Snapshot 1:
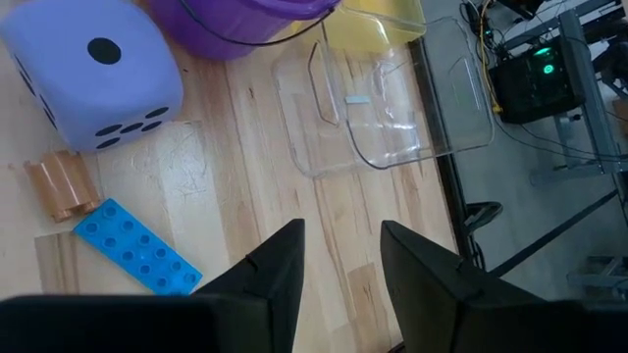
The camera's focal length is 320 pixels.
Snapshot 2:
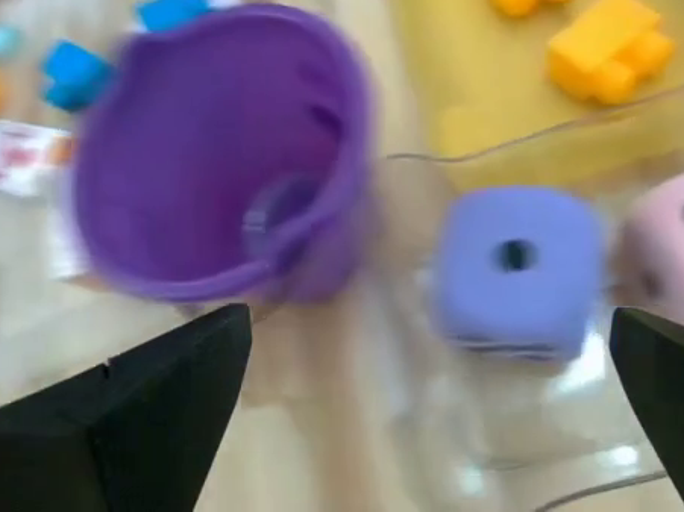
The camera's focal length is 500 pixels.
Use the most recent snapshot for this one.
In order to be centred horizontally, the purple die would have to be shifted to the left.
